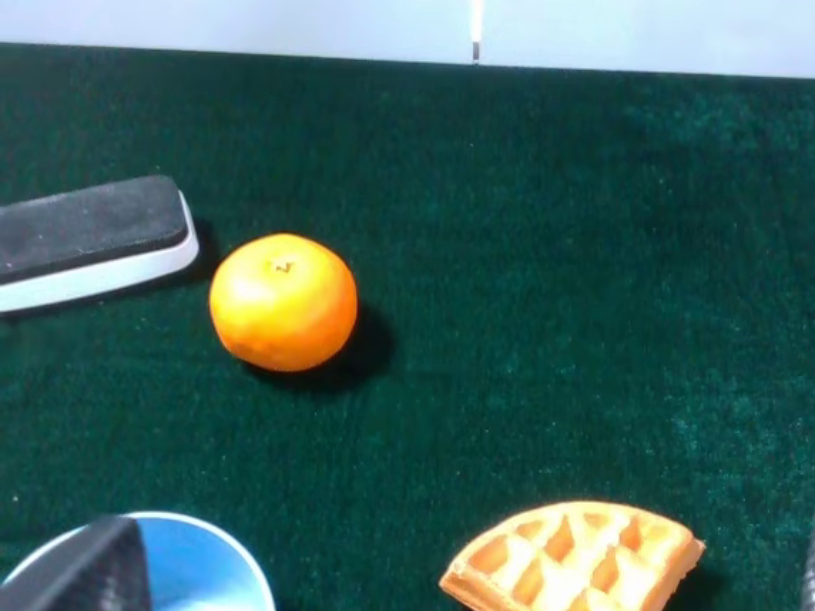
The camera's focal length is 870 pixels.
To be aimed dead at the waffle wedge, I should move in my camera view down.
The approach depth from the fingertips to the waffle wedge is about 193 mm.
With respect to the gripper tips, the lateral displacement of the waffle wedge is 53 mm to the right.
